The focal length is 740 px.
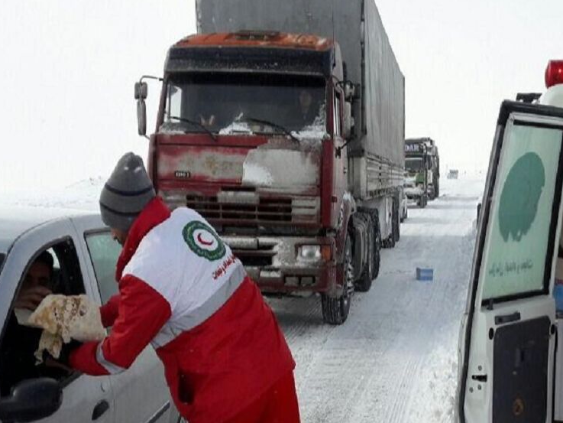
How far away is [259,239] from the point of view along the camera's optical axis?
27.8ft

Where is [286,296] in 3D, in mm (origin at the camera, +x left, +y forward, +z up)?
(-67, 9014, -1030)

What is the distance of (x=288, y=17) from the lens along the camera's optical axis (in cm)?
986

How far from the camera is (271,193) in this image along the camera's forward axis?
8.27m

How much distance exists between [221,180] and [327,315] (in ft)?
7.24

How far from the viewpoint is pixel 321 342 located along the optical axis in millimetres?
8347

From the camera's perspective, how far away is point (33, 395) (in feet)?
8.17

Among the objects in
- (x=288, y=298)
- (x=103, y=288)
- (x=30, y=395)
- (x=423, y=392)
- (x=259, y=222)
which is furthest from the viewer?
(x=288, y=298)

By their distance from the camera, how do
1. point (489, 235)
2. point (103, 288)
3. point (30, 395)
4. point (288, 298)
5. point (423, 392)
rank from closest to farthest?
point (30, 395) → point (489, 235) → point (103, 288) → point (423, 392) → point (288, 298)

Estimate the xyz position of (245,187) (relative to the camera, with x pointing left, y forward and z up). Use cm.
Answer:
(39, 829, 26)

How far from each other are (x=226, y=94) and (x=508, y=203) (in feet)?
19.1

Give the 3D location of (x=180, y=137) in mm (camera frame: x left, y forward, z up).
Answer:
(1112, 8376, 820)

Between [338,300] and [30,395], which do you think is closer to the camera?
[30,395]

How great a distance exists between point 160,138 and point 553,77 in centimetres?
538

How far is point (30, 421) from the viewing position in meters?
2.56

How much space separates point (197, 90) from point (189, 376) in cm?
592

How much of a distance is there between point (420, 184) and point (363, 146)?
2249cm

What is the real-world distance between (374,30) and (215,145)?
13.4 feet

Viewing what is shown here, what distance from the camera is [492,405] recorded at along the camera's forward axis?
3040 millimetres

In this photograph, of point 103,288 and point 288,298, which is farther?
point 288,298

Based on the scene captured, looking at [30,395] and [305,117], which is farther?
[305,117]

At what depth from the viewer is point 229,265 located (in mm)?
3146

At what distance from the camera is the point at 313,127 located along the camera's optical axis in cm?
843
